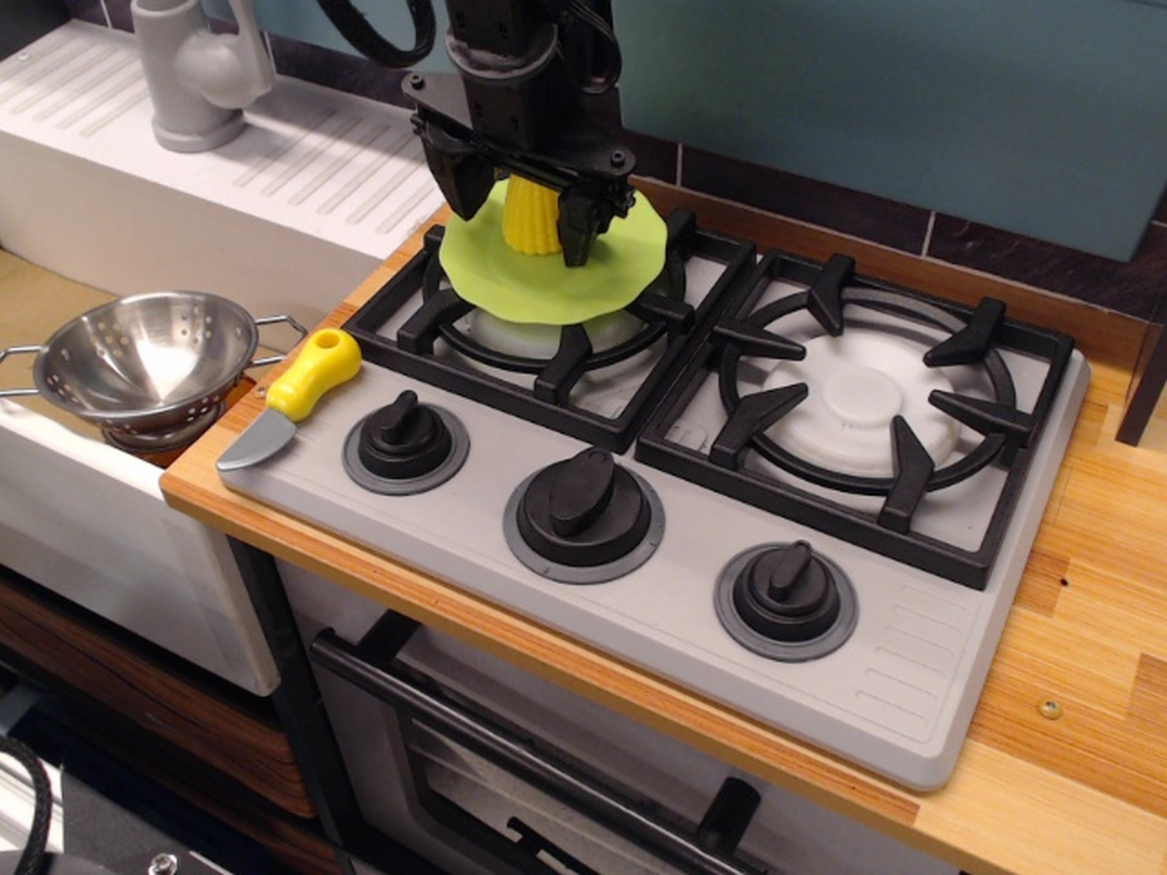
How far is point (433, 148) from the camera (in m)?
0.482
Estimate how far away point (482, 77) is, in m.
0.419
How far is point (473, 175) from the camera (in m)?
0.525
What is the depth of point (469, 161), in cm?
51.4
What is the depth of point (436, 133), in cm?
48.1
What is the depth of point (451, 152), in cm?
48.6
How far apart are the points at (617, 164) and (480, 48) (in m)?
0.078
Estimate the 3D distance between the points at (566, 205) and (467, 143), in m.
0.053
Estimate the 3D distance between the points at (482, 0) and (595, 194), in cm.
10.6
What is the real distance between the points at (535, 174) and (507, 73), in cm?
6.9
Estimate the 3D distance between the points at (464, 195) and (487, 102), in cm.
9.1
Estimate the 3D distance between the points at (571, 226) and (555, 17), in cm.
10.6
